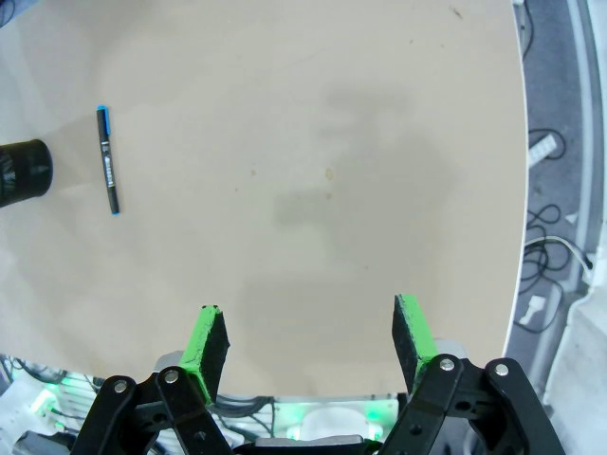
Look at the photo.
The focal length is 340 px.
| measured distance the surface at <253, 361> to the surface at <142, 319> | 15.7 cm |
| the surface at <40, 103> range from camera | 34.0 cm |
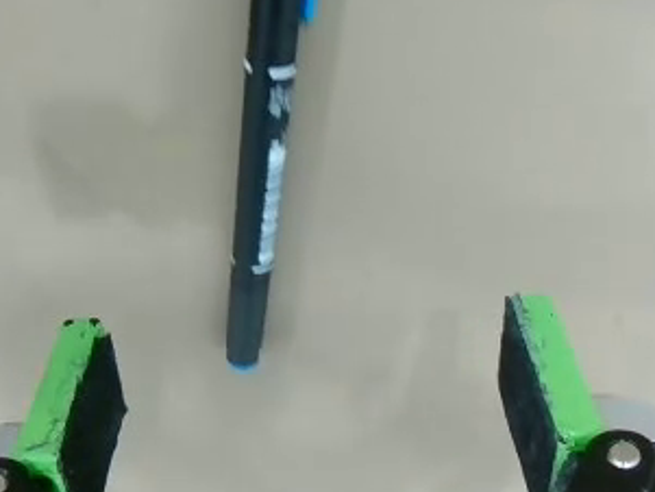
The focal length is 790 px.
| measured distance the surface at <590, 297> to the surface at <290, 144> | 8.9 cm |
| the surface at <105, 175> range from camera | 18.6 cm |
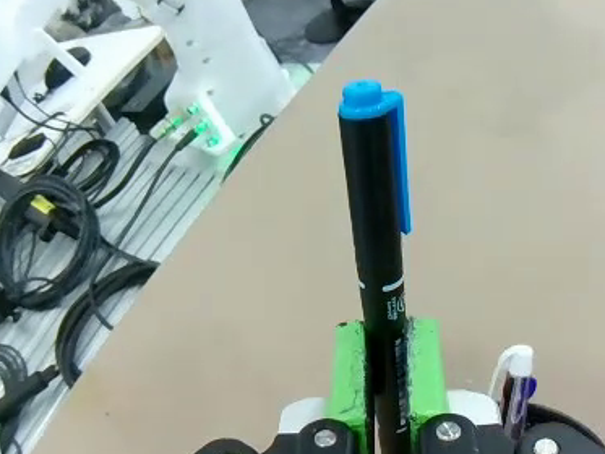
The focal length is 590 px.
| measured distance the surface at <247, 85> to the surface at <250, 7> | 267.2 cm |
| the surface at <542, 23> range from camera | 49.9 cm |
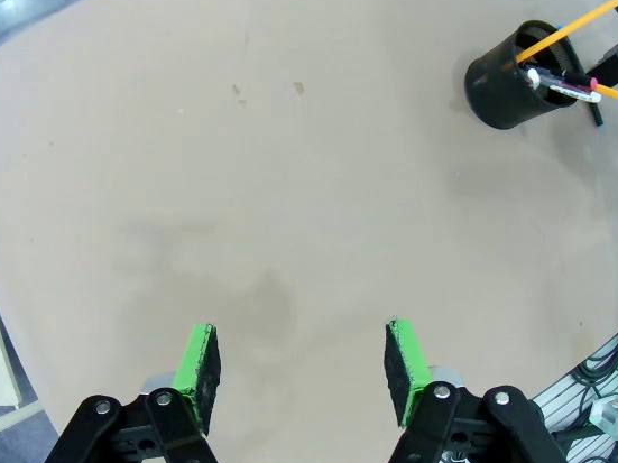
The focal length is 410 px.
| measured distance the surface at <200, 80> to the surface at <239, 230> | 14.4 cm |
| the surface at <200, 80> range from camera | 34.7 cm |
